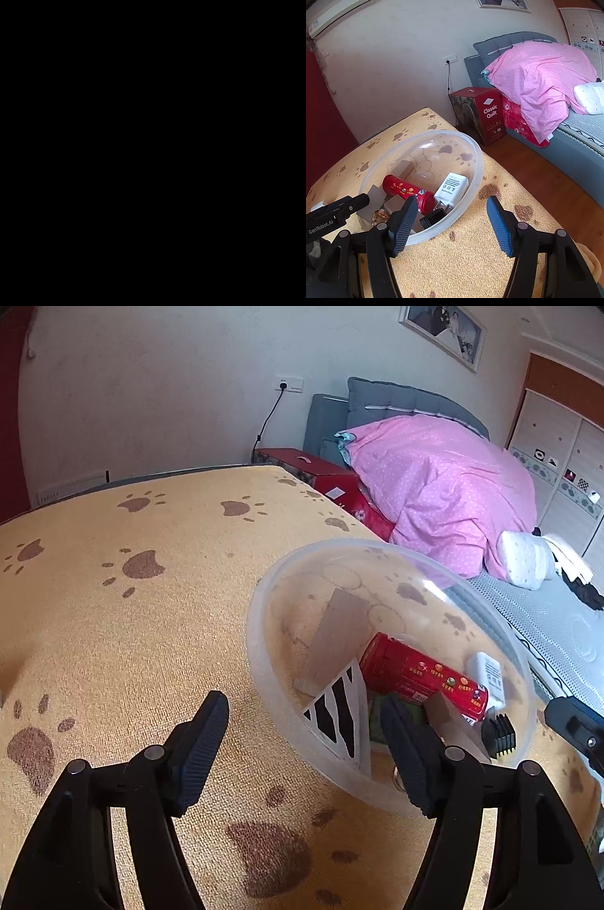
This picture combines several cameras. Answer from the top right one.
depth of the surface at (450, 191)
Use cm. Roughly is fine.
Along the camera's viewing axis, the surface at (450, 191) is 17 cm out.

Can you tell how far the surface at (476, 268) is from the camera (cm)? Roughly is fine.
From the viewpoint of this photo, the surface at (476, 268) is 10 cm away.

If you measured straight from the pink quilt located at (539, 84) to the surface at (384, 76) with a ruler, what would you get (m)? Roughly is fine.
The segment joining the pink quilt located at (539, 84) and the surface at (384, 76) has a length of 1.45 m.

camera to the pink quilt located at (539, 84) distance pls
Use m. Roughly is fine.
In camera coordinates, the pink quilt located at (539, 84) has a depth of 0.76 m.

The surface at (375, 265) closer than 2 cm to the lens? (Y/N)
N

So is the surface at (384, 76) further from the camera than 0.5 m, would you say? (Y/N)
Y

